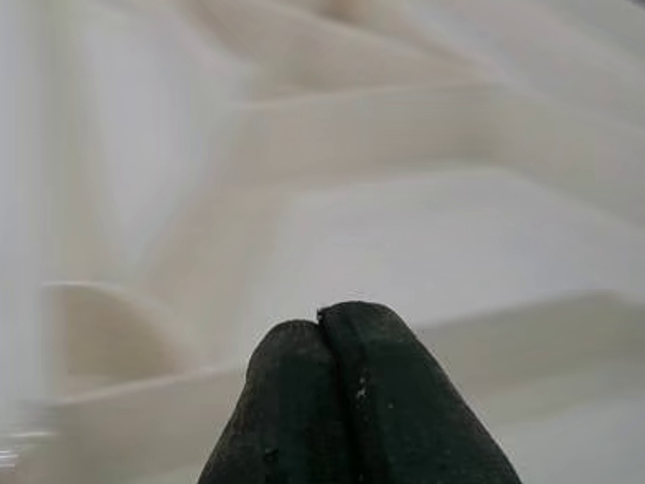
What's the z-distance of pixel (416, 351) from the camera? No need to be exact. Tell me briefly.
The camera sees pixel (416, 351) at a depth of 8 centimetres.
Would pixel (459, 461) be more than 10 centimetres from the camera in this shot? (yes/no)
no
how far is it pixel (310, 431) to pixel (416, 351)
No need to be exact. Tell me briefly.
From pixel (310, 431) to pixel (416, 351) it is 2 centimetres.
